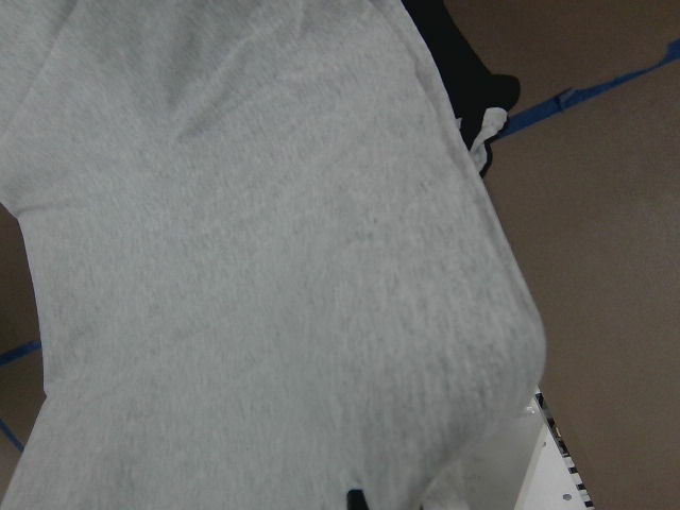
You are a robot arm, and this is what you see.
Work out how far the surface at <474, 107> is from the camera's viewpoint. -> Approx. 11.9 inches.
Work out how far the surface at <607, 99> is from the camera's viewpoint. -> Approx. 11.4 inches.
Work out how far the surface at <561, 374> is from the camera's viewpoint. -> Approx. 14.5 inches.
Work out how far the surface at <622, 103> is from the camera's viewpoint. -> Approx. 11.4 inches.
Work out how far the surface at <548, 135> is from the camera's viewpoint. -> Approx. 12.0 inches.
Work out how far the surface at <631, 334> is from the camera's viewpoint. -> Approx. 13.6 inches.
